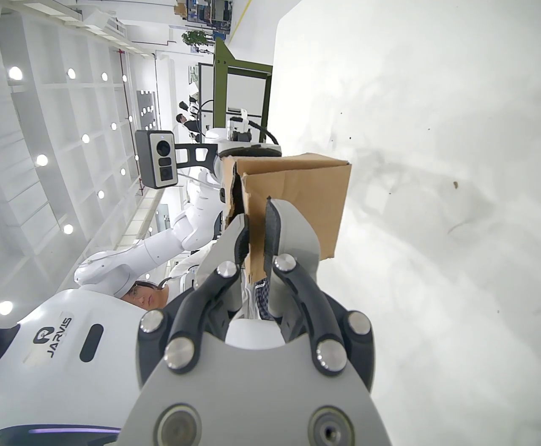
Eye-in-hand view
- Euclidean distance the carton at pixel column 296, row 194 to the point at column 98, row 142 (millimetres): 5126
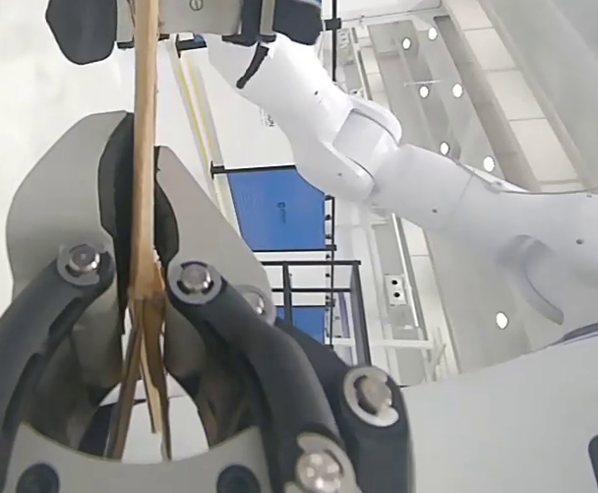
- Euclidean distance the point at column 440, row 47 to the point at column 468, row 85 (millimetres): 702
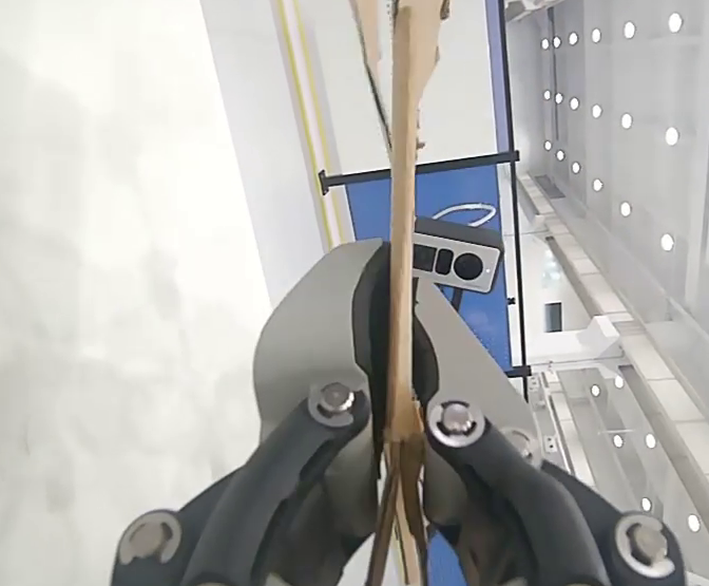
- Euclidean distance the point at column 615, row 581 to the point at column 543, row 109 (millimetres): 8469
